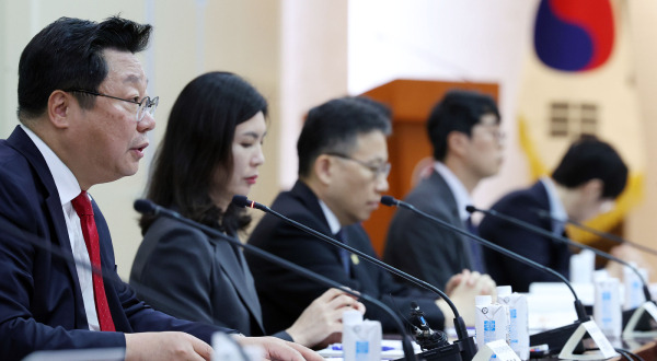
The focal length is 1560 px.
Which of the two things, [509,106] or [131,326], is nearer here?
[131,326]

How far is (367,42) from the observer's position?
34.6 feet

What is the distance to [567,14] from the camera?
1107cm

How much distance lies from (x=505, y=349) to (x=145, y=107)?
0.95m

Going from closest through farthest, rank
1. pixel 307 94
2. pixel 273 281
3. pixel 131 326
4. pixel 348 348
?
pixel 348 348 → pixel 131 326 → pixel 273 281 → pixel 307 94

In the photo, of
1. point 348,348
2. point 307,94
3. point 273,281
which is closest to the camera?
point 348,348

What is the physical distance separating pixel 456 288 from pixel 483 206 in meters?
6.41

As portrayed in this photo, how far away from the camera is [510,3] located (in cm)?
1183

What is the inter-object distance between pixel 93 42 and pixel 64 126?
199mm

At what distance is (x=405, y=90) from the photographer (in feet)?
27.3

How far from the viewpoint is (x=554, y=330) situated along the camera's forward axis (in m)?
4.02

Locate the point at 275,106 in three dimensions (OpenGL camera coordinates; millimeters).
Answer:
(-280, 389, -8194)

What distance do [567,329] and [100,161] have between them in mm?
1385

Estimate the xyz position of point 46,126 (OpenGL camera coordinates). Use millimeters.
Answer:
(-584, 112, -3223)

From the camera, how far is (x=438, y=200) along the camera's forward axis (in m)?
6.45

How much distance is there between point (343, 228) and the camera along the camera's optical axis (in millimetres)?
5446

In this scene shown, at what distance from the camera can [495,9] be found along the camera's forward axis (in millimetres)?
11768

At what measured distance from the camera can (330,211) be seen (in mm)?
5210

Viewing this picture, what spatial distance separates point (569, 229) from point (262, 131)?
6.08 meters

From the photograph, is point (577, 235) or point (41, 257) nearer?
point (41, 257)

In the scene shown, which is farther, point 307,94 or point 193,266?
point 307,94

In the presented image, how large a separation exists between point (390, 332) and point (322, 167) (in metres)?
0.64

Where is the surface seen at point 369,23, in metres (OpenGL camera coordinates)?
(0.28, 1.07, -10.64)
